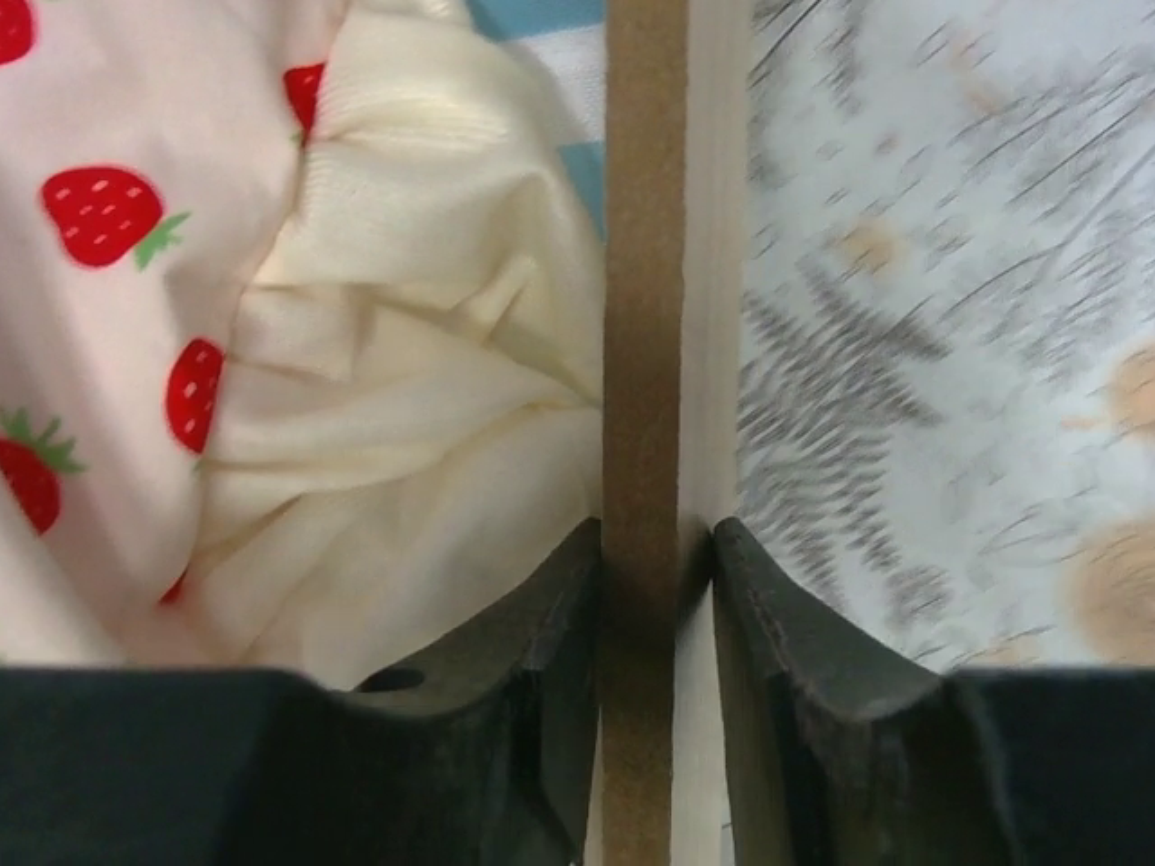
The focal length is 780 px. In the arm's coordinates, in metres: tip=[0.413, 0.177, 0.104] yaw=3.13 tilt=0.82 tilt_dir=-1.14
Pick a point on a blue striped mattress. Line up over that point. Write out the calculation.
Blue striped mattress: pixel (562, 56)
Going straight down, the gripper lands at: (799, 458)
Offset right in the picture ≈ -0.070 m
Offset up in the picture ≈ 0.120 m
Picture right, in the arm's axes = (cos(yaw), sin(yaw)) = (cos(3.13), sin(3.13)) = (-1.000, 0.012)
Picture up, in the arm's axes = (-sin(yaw), cos(yaw)) = (-0.012, -1.000)
Move = offset right · picture right + offset up · picture up = -0.070 · (-1.000, 0.012) + 0.120 · (-0.012, -1.000) = (0.069, -0.121) m
New position = tip + move = (0.413, 0.177) + (0.069, -0.121) = (0.482, 0.056) m
Length of the move = √(0.069² + (-0.121)²) = 0.139 m
Lined up before moving (within 0.02 m)? 0.139 ≥ 0.02, so no
